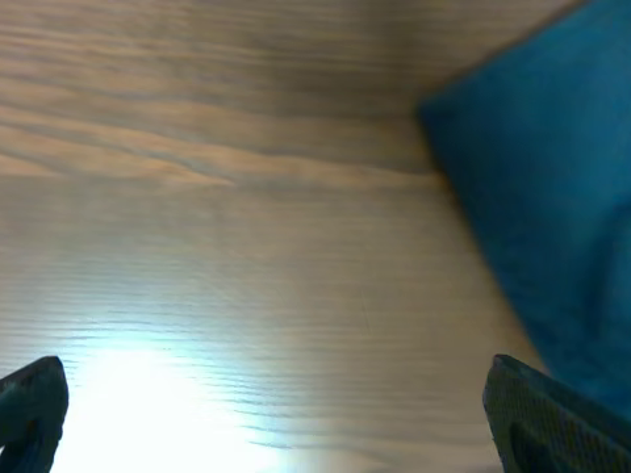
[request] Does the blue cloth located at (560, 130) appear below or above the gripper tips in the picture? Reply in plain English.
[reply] The blue cloth located at (560, 130) appears above the gripper tips in the picture.
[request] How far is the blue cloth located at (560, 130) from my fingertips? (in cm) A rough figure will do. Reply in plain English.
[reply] About 28 cm straight-line.
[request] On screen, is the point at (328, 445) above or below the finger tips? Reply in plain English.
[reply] The point at (328, 445) appears below the finger tips in the picture.
